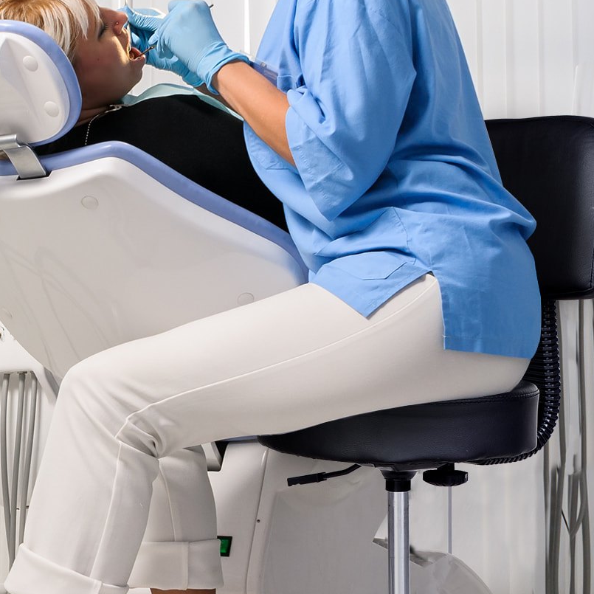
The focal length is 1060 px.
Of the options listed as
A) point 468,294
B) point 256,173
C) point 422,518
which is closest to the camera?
point 468,294

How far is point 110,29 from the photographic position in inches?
55.2

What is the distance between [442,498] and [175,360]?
1714 mm

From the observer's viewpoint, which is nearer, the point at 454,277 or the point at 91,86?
the point at 454,277

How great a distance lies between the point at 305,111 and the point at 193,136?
0.19m

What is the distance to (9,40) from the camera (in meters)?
1.14

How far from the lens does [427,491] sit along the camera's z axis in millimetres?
2716

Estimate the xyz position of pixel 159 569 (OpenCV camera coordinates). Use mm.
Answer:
(-185, 365, 1402)

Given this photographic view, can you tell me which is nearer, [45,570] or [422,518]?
[45,570]

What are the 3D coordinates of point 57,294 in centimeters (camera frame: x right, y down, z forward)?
(-29, 0, 128)

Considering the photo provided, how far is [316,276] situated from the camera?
3.87 feet

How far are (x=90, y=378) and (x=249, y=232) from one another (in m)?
0.27

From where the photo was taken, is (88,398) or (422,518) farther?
(422,518)

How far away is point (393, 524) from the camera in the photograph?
121 centimetres

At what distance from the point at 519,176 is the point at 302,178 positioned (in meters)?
0.47

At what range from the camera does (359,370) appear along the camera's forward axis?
112 cm

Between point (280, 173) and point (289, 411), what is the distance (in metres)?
0.29

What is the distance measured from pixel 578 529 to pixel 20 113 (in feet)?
6.42

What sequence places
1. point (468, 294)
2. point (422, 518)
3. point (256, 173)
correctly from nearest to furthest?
point (468, 294) < point (256, 173) < point (422, 518)

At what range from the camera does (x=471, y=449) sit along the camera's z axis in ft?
3.69

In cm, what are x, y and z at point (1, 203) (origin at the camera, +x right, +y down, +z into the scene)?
(-34, -11, 120)

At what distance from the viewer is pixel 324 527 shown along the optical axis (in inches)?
65.5

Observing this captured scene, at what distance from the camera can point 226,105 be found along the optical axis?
4.36 ft
